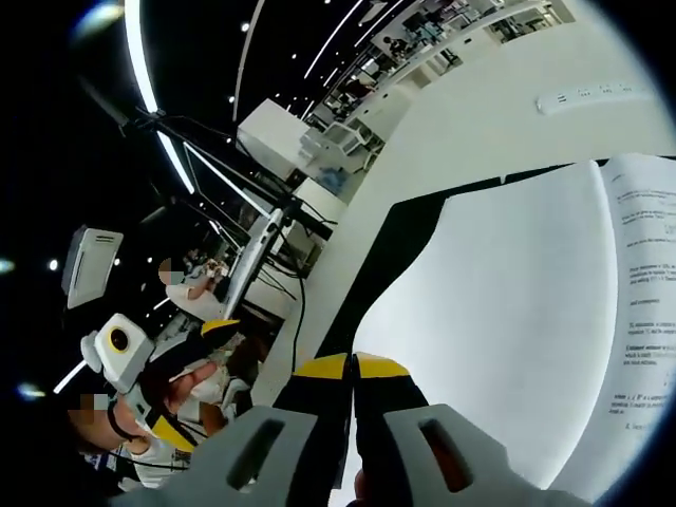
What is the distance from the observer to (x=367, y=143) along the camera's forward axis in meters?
2.739

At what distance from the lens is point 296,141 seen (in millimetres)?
3867

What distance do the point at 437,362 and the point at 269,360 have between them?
367 millimetres

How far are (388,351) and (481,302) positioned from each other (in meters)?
0.094

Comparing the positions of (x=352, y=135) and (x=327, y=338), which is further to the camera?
(x=352, y=135)

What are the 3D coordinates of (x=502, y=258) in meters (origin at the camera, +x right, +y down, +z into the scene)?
(0.120, 0.000, 0.142)

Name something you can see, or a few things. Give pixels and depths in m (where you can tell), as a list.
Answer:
- printed sheet (644,286)
- folder (401,238): 0.277 m
- white page (507,306): 0.119 m

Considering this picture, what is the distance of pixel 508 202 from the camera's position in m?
0.159

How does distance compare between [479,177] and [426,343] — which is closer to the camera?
[426,343]

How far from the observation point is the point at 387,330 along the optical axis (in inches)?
8.19

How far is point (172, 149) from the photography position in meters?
2.057

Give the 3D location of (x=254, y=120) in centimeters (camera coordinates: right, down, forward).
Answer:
(-186.6, -277.1, 359.5)

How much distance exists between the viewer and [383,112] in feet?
6.960

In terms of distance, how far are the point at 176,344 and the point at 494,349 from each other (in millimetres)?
279

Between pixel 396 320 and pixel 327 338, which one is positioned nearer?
pixel 396 320

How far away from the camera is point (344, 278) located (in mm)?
341

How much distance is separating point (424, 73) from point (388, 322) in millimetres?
3140

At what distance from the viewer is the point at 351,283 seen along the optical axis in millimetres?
318
